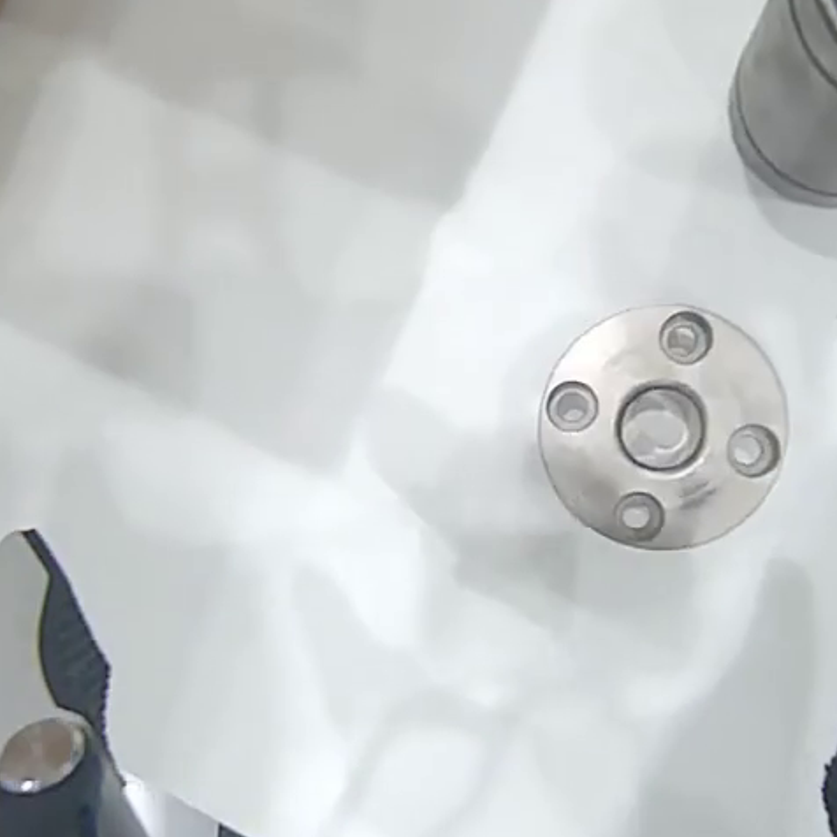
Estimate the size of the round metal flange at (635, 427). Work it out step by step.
Physical size ~ 6.1 cm
Edges: (538, 427), (786, 427)
Size in pixels = 786 - 538 = 248 px
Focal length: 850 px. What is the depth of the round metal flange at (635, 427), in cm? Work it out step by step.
Distance = focal length * physical size / size in pixels = 850 * 6.1 / 248 = 20.9 cm
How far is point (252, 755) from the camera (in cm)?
22.7
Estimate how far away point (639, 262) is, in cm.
20.9
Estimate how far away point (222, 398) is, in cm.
22.3
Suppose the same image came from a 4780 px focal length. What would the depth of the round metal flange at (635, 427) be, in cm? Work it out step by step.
Distance = focal length * physical size / size in pixels = 4780 * 6.1 / 248 = 117.6 cm
